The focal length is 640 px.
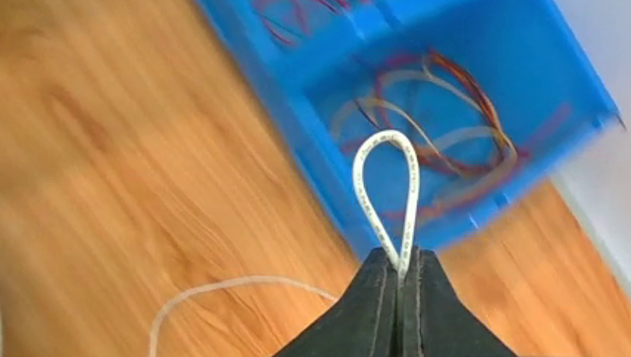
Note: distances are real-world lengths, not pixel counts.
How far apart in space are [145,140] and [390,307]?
0.362 metres

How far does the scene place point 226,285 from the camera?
1.424 ft

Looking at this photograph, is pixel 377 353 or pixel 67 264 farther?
pixel 67 264

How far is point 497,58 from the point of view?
555 mm

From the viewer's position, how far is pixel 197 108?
0.465 m

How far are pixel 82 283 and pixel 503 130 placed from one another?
1.242ft

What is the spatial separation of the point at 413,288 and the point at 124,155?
1.154 feet

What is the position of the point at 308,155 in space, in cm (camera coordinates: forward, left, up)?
(44.8, 0.4, 1.6)

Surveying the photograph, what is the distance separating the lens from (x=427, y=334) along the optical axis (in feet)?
0.295

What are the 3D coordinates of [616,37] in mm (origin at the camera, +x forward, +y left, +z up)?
(511, -256, 120)

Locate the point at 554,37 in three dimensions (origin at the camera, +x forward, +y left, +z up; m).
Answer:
(0.507, -0.199, 0.118)

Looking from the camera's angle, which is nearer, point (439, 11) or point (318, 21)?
point (439, 11)

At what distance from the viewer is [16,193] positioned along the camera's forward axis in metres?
0.398

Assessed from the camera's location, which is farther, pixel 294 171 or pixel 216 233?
pixel 294 171

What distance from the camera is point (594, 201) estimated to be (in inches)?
23.89

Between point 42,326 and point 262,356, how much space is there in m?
0.134

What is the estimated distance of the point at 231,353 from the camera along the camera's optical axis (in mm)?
422

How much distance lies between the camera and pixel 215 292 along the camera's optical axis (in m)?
0.429

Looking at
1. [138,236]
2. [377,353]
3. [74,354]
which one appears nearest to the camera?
[377,353]

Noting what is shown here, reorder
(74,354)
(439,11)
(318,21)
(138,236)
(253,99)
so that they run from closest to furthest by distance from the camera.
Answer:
1. (74,354)
2. (138,236)
3. (439,11)
4. (253,99)
5. (318,21)

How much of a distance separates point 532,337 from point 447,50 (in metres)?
0.270

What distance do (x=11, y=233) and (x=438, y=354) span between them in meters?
0.362

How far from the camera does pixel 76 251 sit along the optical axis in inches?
15.81
